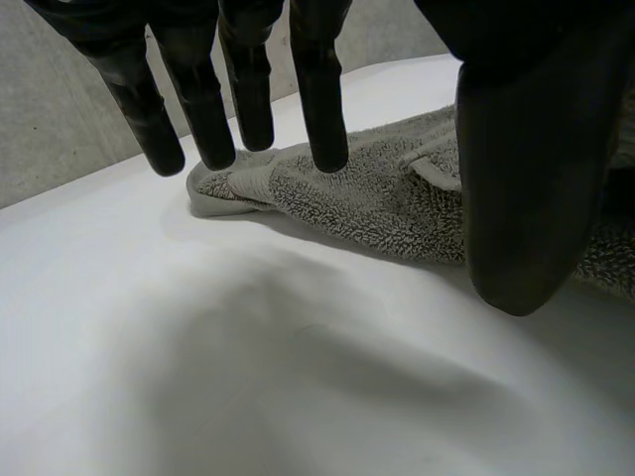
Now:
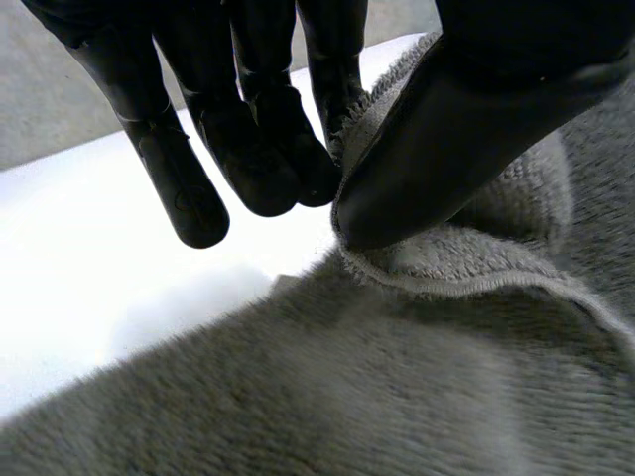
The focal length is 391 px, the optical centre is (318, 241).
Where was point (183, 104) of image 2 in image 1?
hidden
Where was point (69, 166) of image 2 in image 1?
[35, 208]
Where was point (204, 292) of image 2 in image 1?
[161, 281]
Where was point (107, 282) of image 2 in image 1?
[60, 290]
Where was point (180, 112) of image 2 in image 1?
hidden
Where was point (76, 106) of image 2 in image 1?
[43, 153]
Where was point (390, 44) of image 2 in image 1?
[348, 76]
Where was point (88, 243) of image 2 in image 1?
[45, 263]
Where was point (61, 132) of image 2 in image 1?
[27, 180]
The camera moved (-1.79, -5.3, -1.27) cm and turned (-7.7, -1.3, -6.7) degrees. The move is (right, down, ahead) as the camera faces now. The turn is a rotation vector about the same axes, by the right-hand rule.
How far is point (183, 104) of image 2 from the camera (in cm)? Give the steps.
Match in image 1: hidden, so can't triangulate
Estimated depth ≈ 65.5 cm
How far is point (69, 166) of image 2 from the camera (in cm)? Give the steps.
Match in image 1: (35, 208)
Lens distortion: small
With the camera's turn undone = (35, 208) rotated by (7.7, 1.3, 6.7) degrees = (50, 122)
Parallax in y = 122 − 166 = -44 px
Pixels from centre = 122 − 241 = -119 px
Depth = (focal length × move down − pixels from centre × move ahead) ÷ parallax = (391 × (-5.3) − (-119) × (-1.27)) ÷ (-44) = (-2072.3 − 151.13) ÷ (-44) = -2223.43 ÷ (-44) = 50.5 cm
